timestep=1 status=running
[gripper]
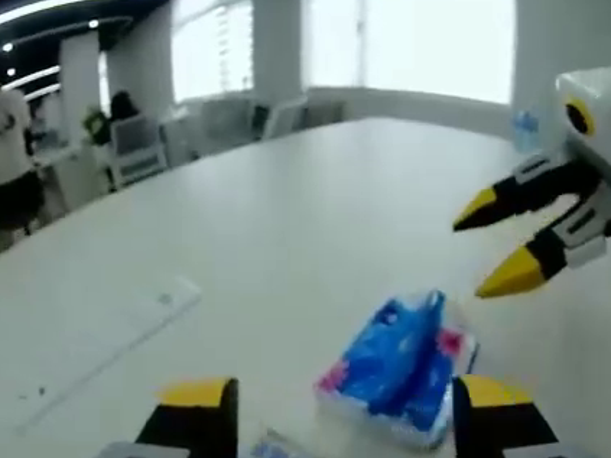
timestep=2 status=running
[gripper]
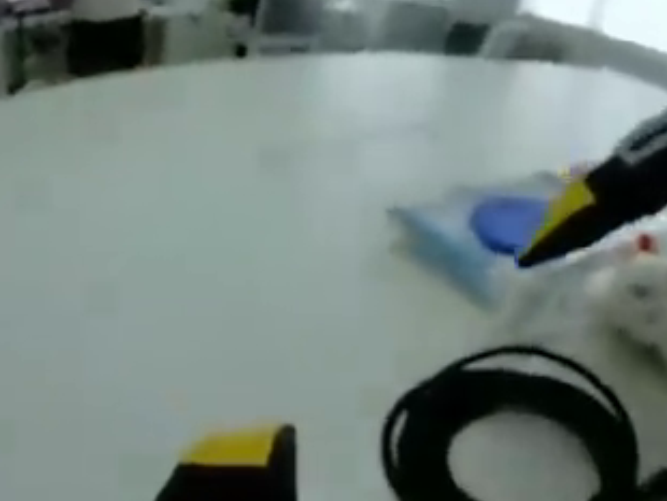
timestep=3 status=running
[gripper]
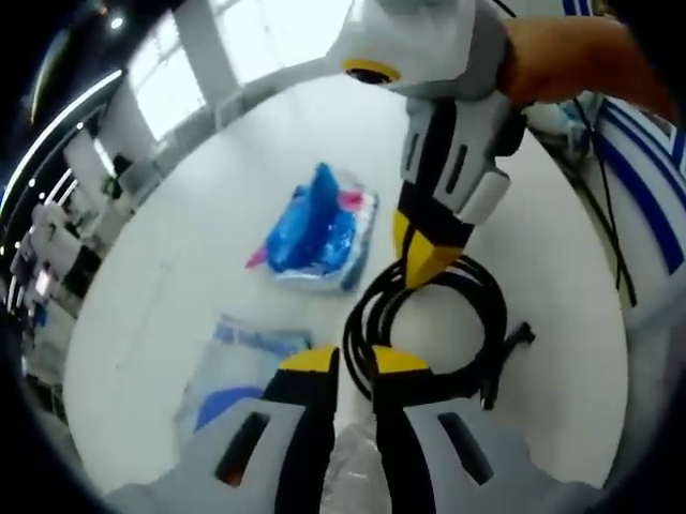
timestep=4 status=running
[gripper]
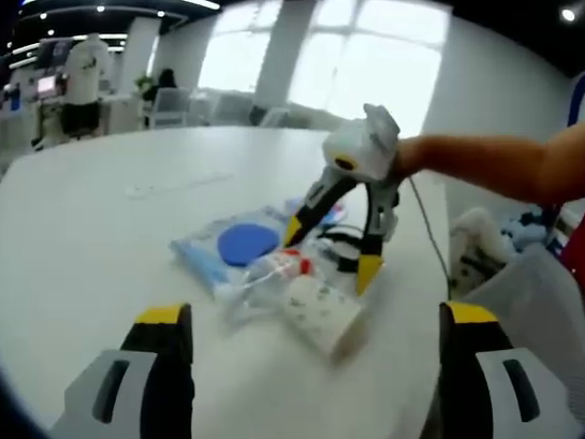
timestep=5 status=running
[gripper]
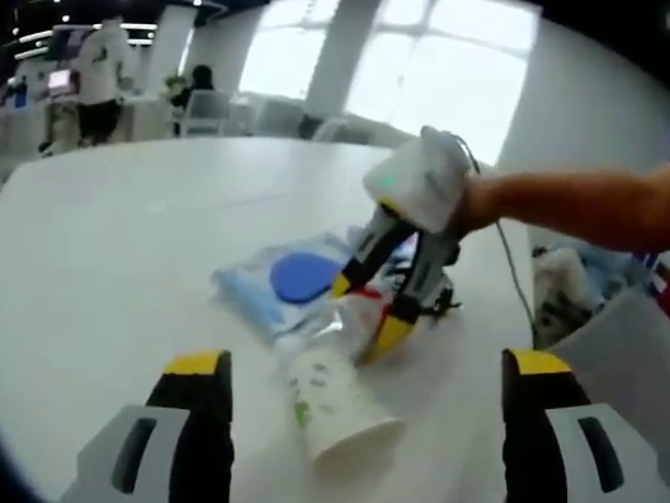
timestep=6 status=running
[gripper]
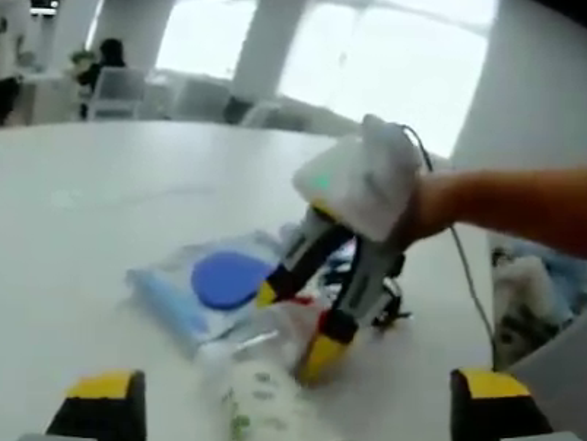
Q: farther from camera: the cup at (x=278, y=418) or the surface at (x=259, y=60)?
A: the surface at (x=259, y=60)
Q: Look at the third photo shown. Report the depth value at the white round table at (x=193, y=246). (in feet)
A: approx. 0.9 ft
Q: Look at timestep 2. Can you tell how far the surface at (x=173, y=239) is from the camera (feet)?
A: approx. 1.1 ft
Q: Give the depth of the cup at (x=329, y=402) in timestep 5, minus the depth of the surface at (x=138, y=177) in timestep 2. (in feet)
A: -0.9 ft
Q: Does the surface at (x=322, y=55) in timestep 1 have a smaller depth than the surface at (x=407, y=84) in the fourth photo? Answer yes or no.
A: no
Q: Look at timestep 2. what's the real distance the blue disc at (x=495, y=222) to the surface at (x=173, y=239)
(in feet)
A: approx. 0.8 ft
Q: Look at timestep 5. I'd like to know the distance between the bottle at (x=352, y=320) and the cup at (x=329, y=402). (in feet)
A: approx. 0.3 ft
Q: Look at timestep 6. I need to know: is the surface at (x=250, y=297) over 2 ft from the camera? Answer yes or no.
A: no
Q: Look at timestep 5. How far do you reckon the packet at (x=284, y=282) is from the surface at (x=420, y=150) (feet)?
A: approx. 0.7 ft
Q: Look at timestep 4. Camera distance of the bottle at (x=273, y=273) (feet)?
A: approx. 0.8 ft
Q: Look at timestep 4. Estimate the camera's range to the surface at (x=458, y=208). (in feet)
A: approx. 6.2 ft
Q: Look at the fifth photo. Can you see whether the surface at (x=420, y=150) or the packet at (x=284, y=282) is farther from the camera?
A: the packet at (x=284, y=282)
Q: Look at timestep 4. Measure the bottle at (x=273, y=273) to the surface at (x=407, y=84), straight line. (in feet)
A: approx. 8.4 ft
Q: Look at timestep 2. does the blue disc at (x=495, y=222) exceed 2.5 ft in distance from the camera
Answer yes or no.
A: no
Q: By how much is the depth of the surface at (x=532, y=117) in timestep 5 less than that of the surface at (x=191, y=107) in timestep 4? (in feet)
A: 2.6 ft
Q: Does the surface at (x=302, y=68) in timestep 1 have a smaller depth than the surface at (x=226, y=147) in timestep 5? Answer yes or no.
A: no
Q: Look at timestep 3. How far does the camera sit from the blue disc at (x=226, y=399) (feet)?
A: approx. 0.4 ft
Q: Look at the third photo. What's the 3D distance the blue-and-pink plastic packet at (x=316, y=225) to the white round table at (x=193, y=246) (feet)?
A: approx. 0.7 ft
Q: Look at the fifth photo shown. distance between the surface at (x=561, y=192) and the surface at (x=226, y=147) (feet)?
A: approx. 3.1 ft
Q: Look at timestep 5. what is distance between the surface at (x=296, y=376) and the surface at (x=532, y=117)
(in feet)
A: approx. 8.5 ft
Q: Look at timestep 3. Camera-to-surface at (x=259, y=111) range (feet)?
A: approx. 2.9 ft
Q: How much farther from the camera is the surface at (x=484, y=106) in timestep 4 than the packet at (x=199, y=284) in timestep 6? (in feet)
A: 3.8 ft
